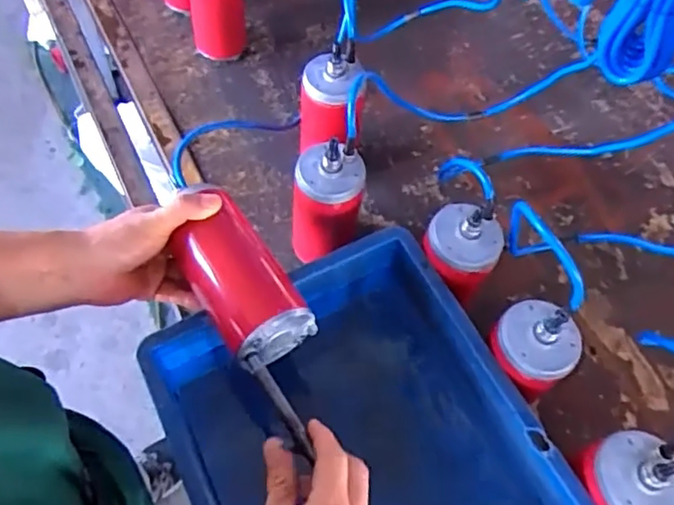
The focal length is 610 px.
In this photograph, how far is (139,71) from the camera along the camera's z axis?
0.90 metres

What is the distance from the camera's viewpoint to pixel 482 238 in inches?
23.70

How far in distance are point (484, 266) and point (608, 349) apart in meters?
0.26

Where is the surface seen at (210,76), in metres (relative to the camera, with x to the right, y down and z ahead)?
(-0.194, -0.270, 0.920)

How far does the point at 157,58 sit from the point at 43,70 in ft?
3.63

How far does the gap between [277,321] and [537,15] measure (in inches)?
32.09

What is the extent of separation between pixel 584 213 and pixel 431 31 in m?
0.39

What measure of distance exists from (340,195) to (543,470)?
12.48 inches

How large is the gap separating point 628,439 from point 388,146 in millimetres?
492

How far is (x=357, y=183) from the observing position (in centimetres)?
64.0

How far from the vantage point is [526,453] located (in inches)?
22.27

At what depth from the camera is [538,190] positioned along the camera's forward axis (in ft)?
2.83

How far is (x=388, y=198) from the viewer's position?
83.7cm

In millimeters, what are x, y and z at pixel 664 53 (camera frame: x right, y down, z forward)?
(274, -167, 505)

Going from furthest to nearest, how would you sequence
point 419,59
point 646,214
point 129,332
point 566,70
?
point 129,332
point 419,59
point 646,214
point 566,70

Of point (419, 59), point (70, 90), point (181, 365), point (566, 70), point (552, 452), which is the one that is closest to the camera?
point (552, 452)

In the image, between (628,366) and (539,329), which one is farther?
(628,366)

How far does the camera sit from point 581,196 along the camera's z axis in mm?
851

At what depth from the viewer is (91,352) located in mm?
1499

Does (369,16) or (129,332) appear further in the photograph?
(129,332)

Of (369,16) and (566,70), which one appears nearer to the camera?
(566,70)

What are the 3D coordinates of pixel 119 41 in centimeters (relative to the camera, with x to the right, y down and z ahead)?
(-34.1, -33.1, 93.3)

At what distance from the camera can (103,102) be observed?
2.826ft
